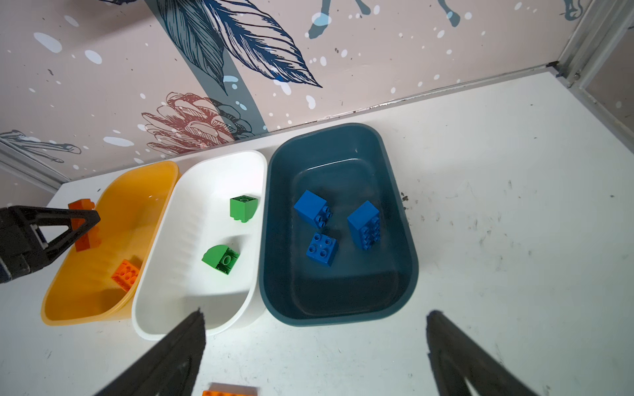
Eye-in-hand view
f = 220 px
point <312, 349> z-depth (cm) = 25.1
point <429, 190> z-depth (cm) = 31.2
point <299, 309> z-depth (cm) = 27.0
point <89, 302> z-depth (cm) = 34.7
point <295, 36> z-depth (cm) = 37.2
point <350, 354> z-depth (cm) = 24.0
